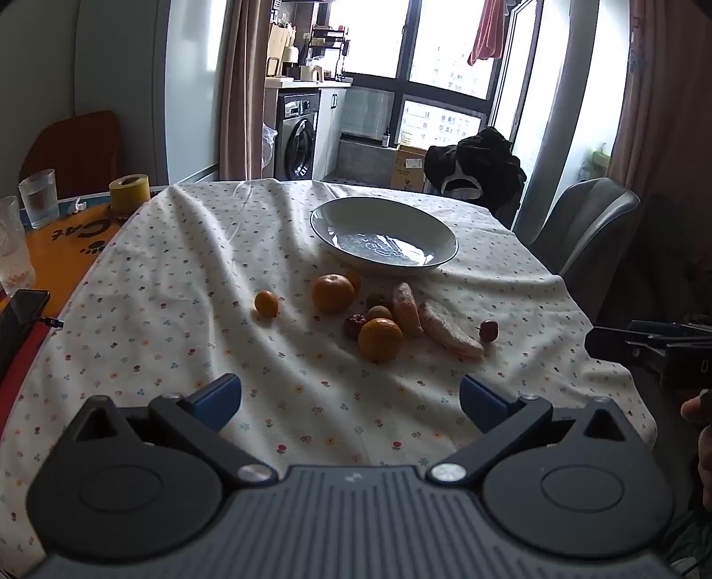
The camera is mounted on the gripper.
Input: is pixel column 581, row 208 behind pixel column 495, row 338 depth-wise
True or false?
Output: true
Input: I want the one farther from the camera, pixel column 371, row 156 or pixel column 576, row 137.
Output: pixel column 371, row 156
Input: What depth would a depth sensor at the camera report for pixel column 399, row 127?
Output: 2.683 m
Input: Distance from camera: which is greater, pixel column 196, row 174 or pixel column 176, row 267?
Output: pixel column 196, row 174
